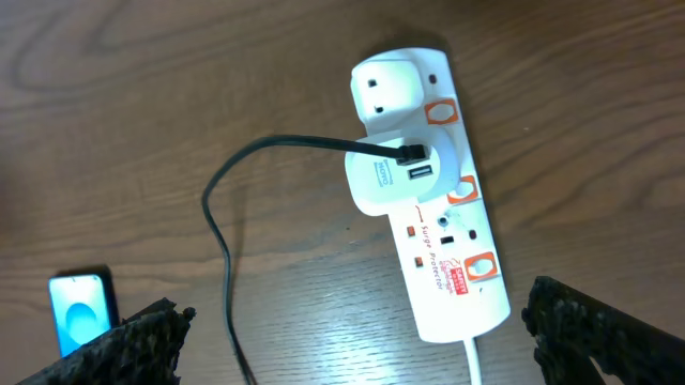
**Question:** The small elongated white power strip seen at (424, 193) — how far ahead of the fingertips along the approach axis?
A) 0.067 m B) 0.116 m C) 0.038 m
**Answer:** B)

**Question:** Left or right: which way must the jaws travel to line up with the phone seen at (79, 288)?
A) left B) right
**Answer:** A)

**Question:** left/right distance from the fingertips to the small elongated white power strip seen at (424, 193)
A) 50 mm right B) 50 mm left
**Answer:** A)

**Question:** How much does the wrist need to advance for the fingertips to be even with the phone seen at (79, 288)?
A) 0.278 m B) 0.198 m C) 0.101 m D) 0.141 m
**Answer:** B)

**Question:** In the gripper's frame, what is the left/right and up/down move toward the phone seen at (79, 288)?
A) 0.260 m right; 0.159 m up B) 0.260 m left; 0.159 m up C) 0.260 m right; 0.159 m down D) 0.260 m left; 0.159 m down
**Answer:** D)

